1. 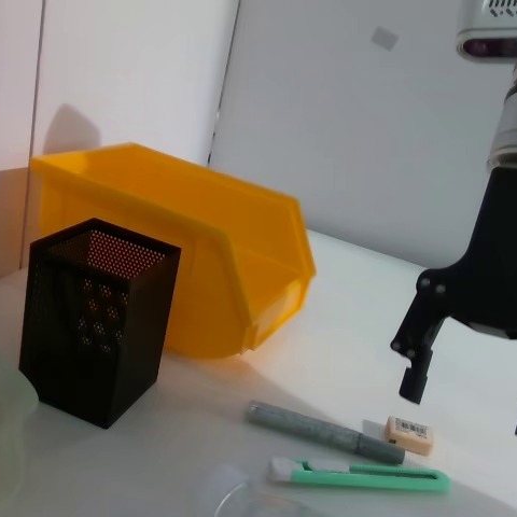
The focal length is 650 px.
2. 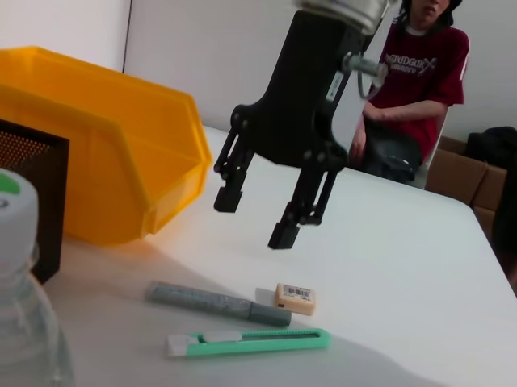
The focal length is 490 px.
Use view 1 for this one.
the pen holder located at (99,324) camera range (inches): 15.9
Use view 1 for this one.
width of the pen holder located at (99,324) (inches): 3.9
